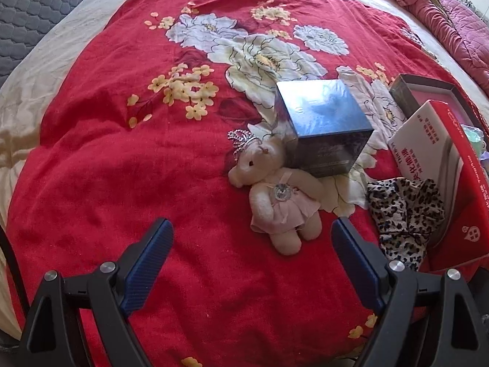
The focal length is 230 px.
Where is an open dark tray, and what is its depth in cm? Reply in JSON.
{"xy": [398, 91], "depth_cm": 29.9}
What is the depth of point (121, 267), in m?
0.069
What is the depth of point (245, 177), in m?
0.196
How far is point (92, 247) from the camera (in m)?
0.152
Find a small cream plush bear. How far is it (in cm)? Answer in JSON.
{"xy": [277, 191], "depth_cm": 18.8}
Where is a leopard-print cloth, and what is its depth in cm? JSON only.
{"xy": [404, 214], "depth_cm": 18.8}
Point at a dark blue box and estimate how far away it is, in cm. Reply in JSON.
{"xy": [324, 130], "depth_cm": 17.6}
